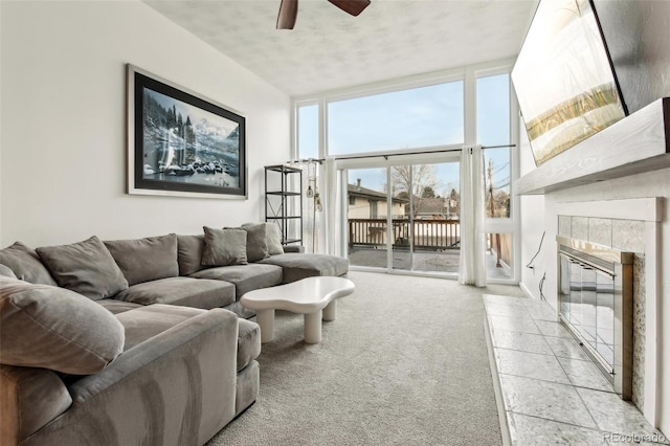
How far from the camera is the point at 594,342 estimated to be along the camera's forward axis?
1.68 meters

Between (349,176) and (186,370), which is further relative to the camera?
(349,176)

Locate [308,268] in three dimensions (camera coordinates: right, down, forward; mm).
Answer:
(-287, 489, 3373)

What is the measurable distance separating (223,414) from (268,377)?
1.70 ft

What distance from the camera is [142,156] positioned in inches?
119

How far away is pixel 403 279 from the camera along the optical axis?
462cm

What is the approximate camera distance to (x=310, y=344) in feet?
7.81

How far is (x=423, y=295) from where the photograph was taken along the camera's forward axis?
12.3 feet

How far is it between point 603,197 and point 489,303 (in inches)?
51.1

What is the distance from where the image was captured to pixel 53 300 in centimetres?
86

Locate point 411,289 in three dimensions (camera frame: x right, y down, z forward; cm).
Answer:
(98, 85, 402)

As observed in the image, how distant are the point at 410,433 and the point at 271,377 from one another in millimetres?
878

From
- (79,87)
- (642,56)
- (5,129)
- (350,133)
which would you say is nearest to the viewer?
(642,56)

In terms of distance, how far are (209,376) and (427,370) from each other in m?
1.34

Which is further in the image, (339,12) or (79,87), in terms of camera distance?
(339,12)

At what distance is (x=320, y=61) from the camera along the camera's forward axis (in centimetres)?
423

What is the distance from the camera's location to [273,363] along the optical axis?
82.0 inches

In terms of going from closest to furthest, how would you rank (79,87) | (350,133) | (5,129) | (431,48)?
(5,129) < (79,87) < (431,48) < (350,133)

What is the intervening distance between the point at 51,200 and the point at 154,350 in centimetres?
204

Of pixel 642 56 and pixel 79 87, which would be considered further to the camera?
pixel 79 87

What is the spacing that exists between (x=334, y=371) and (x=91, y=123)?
9.18ft

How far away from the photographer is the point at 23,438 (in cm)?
81

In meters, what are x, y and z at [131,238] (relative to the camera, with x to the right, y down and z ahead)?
(-1.92, 0.14, 2.97)
